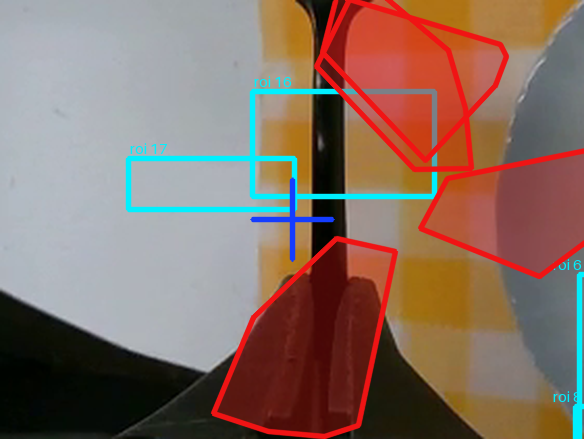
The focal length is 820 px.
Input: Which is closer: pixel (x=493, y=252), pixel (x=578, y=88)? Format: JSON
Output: {"estimate": "pixel (x=578, y=88)"}
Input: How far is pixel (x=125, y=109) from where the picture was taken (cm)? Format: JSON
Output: {"estimate_cm": 39.4}
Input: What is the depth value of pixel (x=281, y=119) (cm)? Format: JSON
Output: {"estimate_cm": 32.8}
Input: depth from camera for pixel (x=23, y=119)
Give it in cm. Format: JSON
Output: {"estimate_cm": 43.9}
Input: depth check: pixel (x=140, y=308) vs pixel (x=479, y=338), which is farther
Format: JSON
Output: {"estimate": "pixel (x=140, y=308)"}
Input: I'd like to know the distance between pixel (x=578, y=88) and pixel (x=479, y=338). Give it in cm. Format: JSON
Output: {"estimate_cm": 10.1}
